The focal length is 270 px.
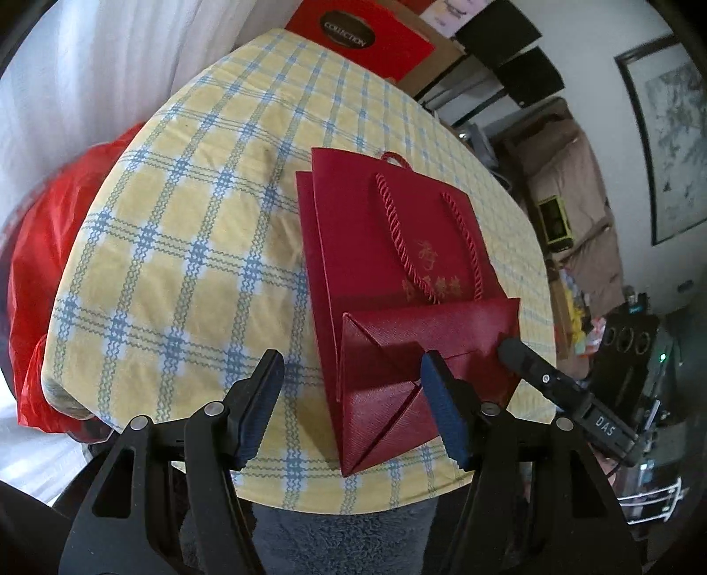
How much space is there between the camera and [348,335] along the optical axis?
0.104 meters

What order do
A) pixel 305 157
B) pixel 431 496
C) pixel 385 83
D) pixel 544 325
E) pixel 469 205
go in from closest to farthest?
pixel 431 496, pixel 305 157, pixel 469 205, pixel 385 83, pixel 544 325

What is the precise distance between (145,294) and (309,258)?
87 mm

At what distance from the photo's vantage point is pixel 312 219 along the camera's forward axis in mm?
147

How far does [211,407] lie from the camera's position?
0.234ft

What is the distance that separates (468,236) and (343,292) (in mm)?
112

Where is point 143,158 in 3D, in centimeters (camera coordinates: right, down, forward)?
(-12.0, -7.3, 11.1)

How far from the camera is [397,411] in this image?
0.116m

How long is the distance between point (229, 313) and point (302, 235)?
62 mm

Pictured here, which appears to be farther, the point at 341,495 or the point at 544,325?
the point at 544,325

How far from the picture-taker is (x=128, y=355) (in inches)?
3.37

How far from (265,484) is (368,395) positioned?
65mm

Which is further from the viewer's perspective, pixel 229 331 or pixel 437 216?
pixel 437 216

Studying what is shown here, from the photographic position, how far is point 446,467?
147 mm

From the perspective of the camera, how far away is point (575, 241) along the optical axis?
3.280 ft

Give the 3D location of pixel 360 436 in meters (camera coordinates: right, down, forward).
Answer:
(0.004, 0.069, 0.110)

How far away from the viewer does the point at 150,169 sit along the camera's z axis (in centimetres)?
11.2
